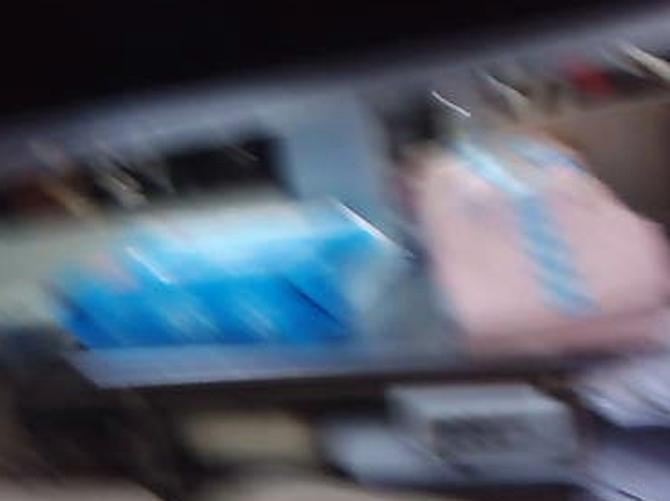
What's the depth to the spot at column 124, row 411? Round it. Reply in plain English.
The spot at column 124, row 411 is at a depth of 20 inches.
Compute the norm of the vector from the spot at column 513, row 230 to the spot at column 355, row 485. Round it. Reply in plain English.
Going straight from the spot at column 513, row 230 to the spot at column 355, row 485 covers 7 inches.
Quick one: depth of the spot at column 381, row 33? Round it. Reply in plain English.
The camera is separated from the spot at column 381, row 33 by 18 inches.
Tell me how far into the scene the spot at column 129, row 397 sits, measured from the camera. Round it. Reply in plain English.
The spot at column 129, row 397 is at a depth of 20 inches.
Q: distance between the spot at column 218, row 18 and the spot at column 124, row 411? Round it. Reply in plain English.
The Euclidean distance from the spot at column 218, row 18 to the spot at column 124, row 411 measures 10 inches.
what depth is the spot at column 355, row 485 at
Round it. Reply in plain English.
From the viewpoint of this photo, the spot at column 355, row 485 is 19 inches away.
